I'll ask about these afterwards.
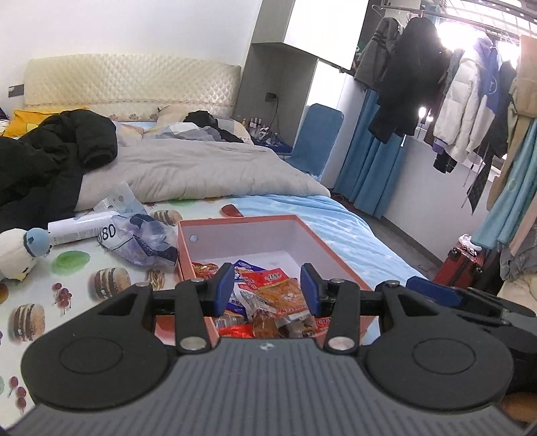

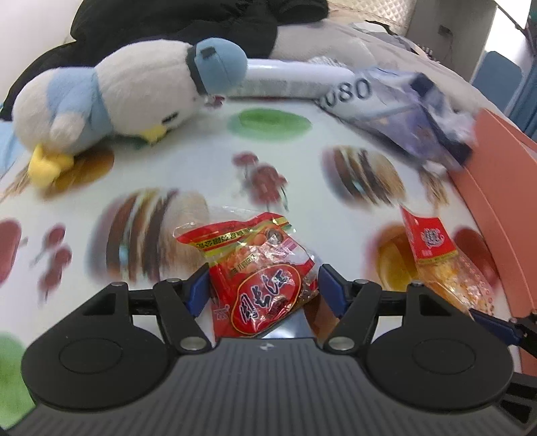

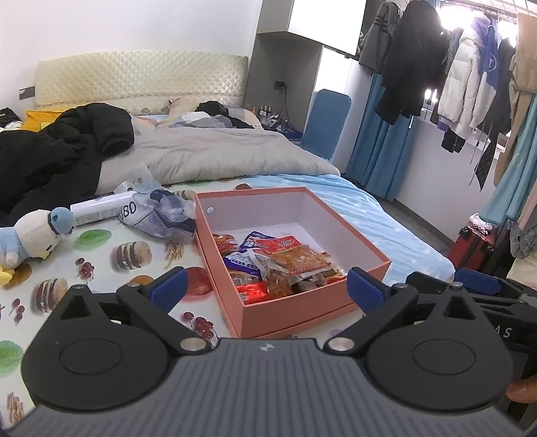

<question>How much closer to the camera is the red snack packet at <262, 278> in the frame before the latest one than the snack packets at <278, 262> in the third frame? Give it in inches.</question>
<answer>14.4</answer>
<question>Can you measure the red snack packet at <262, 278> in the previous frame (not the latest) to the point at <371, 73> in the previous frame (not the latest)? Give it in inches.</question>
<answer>12.3</answer>
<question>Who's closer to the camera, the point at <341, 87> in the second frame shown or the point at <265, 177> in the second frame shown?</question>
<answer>point at <265, 177> in the second frame shown</answer>
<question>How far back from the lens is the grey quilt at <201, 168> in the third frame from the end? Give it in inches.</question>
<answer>36.0</answer>
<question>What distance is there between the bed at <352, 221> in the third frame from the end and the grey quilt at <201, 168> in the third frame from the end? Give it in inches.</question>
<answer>25.0</answer>
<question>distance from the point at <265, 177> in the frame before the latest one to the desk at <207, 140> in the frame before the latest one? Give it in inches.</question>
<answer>3.3</answer>
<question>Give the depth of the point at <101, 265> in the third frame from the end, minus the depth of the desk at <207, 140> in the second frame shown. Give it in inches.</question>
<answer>8.4</answer>
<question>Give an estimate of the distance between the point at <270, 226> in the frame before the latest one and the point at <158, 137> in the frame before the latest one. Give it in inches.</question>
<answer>7.0</answer>
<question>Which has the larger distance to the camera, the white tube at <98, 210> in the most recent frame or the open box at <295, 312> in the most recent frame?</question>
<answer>white tube</answer>
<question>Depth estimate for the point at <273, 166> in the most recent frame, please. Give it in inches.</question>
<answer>39.2</answer>
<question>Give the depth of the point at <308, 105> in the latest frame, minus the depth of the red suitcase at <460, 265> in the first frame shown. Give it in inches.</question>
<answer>28.7</answer>
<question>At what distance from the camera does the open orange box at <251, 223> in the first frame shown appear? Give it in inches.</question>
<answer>24.1</answer>
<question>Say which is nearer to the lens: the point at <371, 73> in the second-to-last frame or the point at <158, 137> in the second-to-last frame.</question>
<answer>point at <158, 137> in the second-to-last frame</answer>
